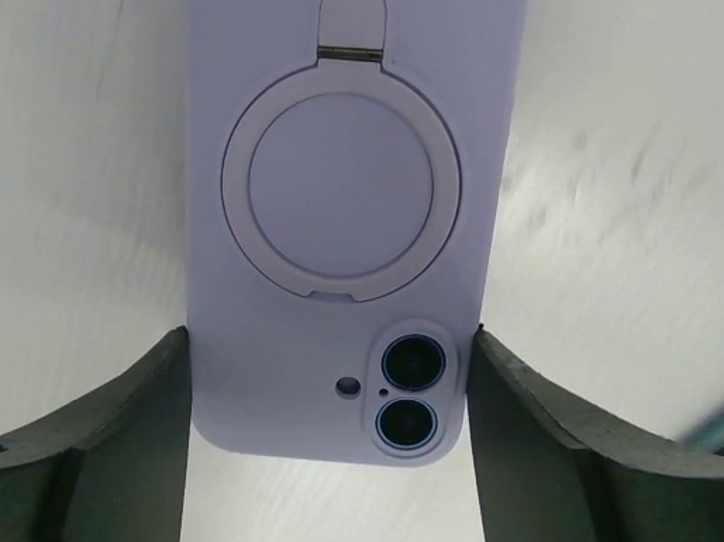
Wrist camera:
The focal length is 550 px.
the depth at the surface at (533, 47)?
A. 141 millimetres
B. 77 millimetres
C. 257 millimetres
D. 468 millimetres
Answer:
A.
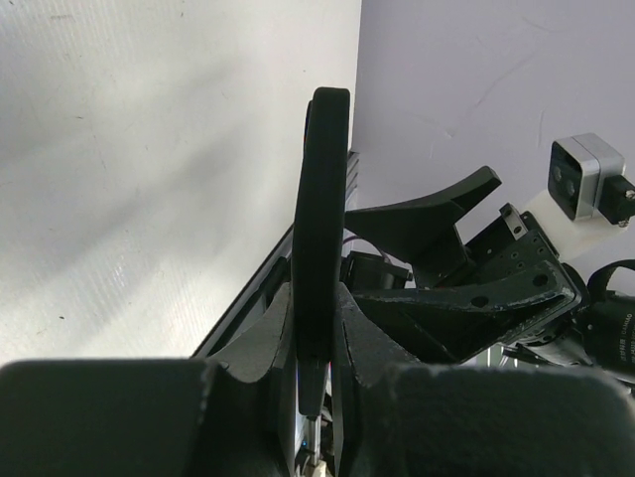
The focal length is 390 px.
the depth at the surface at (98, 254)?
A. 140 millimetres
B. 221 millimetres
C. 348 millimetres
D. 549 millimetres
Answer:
B.
